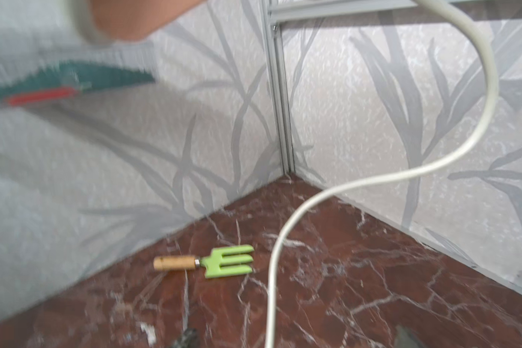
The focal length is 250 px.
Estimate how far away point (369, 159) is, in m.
0.571
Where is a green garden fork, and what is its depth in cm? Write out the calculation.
Pixel: (226, 262)
Opposite edges: (155, 269), (253, 258)
Size in the image = sqrt((253 - 155)^2 + (269 - 258)^2) = 99 px
Real size ≈ 18.8 cm
Distance = focal length * real size / size in the image = 250 * 18.8 / 99 = 47.5 cm
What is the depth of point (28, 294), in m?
0.502
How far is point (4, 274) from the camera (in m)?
0.470
